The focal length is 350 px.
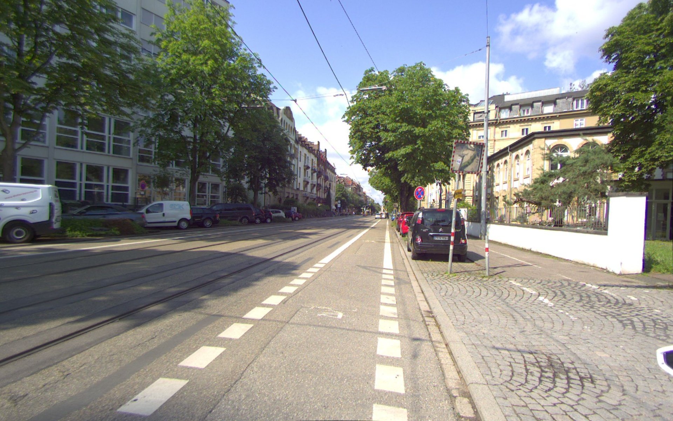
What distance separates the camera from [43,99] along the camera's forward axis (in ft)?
46.0

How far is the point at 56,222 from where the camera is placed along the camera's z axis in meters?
11.7

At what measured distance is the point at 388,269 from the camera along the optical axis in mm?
7874

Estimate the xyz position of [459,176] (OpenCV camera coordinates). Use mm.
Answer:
(20606, -6023, 59189)

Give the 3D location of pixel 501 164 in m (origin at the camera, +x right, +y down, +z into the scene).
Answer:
(17.28, -5.00, 36.76)

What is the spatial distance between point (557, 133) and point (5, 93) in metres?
33.0

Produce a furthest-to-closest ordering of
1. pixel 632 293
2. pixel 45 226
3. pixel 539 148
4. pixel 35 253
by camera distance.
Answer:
pixel 539 148 > pixel 45 226 > pixel 35 253 > pixel 632 293

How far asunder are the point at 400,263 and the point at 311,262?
2381 mm

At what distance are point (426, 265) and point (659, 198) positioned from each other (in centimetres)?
2496

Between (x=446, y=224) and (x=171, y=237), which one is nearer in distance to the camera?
(x=446, y=224)

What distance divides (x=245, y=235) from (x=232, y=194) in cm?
3303

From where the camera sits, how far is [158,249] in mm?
9233

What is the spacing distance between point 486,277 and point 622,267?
3.95 meters

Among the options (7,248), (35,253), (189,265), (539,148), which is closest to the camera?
(189,265)

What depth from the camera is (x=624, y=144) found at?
19.6 metres

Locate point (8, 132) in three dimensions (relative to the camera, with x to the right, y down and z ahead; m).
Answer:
(-21.21, -4.95, 22.15)

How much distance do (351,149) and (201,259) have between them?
34.0 meters

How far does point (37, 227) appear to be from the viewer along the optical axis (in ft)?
37.6

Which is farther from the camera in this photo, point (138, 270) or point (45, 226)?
point (45, 226)

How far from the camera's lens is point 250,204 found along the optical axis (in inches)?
1217

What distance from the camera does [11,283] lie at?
5.43m

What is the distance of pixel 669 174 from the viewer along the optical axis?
22039 millimetres
